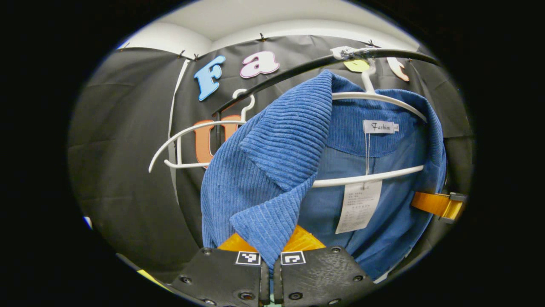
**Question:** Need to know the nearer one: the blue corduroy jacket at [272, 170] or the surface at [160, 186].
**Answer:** blue corduroy jacket at [272, 170]

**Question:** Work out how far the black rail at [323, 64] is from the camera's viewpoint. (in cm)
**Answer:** 13.0

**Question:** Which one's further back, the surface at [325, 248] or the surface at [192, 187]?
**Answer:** surface at [192, 187]

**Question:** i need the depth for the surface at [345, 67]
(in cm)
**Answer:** 43.5

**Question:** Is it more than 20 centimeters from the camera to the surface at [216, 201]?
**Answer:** No.

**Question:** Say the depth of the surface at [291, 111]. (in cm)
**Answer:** 10.2

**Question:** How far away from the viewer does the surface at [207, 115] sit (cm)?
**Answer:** 61.1

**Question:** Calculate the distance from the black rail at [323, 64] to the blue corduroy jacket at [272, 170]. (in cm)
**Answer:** 16.7

